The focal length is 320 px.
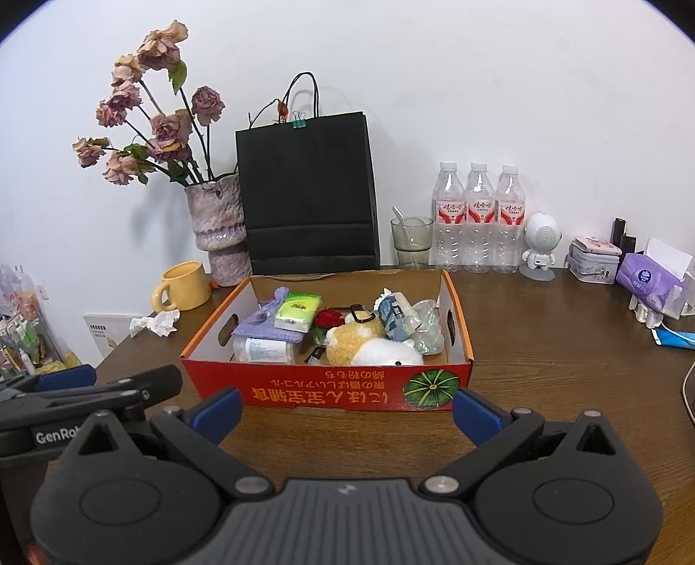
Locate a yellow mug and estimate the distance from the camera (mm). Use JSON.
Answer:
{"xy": [182, 285], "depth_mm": 585}

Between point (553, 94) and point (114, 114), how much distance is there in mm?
873

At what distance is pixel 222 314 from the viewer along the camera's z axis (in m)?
0.442

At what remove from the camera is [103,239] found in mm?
826

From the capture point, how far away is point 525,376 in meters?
0.363

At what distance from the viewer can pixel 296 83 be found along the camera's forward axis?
1.760 feet

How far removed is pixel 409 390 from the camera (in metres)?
0.319

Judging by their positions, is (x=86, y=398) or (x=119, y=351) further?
(x=119, y=351)

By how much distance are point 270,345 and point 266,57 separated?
0.595 m

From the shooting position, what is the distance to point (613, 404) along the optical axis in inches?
11.33

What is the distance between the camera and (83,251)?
34.15 inches

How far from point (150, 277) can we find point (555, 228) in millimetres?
1075

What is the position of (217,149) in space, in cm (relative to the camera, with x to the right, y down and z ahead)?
(-30.3, -37.8, 63.5)

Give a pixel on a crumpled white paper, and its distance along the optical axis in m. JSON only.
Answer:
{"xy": [153, 324], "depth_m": 0.545}

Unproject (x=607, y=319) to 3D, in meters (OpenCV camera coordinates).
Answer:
(0.458, 0.011, 0.436)

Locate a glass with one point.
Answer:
(411, 241)

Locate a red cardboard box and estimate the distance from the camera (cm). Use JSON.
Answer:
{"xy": [304, 393], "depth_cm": 34.2}

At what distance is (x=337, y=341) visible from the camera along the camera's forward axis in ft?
1.234

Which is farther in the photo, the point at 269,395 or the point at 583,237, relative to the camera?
the point at 583,237

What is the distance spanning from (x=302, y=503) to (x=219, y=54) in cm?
81.6

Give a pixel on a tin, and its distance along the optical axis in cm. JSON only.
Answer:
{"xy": [595, 258], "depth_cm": 52.6}

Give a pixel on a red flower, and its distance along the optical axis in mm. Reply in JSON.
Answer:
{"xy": [329, 317], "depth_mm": 441}

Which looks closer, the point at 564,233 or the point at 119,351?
the point at 119,351
